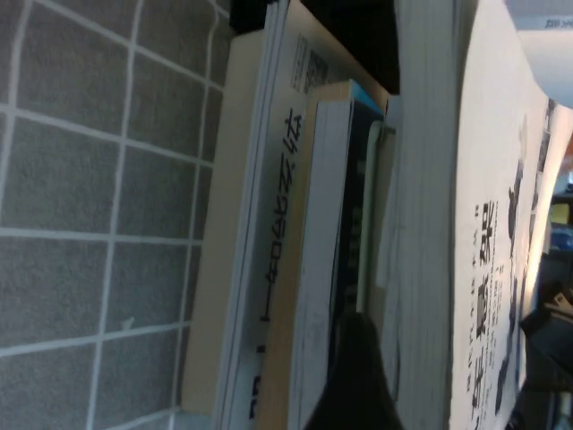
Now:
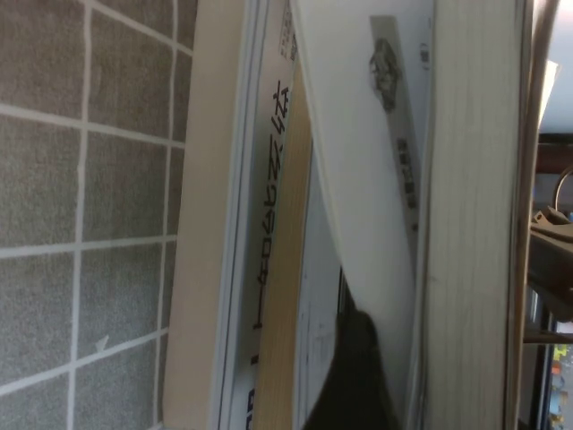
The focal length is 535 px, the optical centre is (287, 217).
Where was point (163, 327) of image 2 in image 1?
[185, 320]
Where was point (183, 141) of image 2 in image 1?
[211, 161]
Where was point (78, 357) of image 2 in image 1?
[105, 331]
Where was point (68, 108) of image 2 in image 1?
[110, 126]
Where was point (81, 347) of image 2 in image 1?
[108, 323]
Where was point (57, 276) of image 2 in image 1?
[92, 259]
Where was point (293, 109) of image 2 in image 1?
[305, 134]
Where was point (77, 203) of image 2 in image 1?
[113, 203]
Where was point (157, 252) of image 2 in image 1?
[183, 252]
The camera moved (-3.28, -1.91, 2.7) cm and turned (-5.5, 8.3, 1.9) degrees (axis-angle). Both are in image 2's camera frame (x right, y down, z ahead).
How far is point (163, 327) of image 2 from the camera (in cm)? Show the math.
In image 1: (185, 320)
Lens distortion: small
Without the rotation = (185, 320) rotated by (5.5, -8.3, -1.9) degrees = (107, 275)
Disparity in x = 107 - 163 = -56 px
Pixels from centre = 107 - 287 = -180 px
Depth = (focal length * move right - pixels from centre * move ahead) / disparity = (535 * (-3.28) - (-180) * 2.7) / (-56) = (-1754.8 - (-486)) / (-56) = -1268.8 / (-56) = 22.7 cm
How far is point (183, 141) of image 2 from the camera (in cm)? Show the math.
In image 1: (211, 161)
Lens distortion: small
Without the rotation = (211, 161) rotated by (5.5, -8.3, -1.9) degrees = (125, 110)
Disparity in x = 125 - 183 = -58 px
Pixels from centre = 125 - 287 = -162 px
Depth = (focal length * move right - pixels from centre * move ahead) / disparity = (535 * (-3.28) - (-162) * 2.7) / (-58) = (-1754.8 - (-437.4)) / (-58) = -1317.4 / (-58) = 22.7 cm
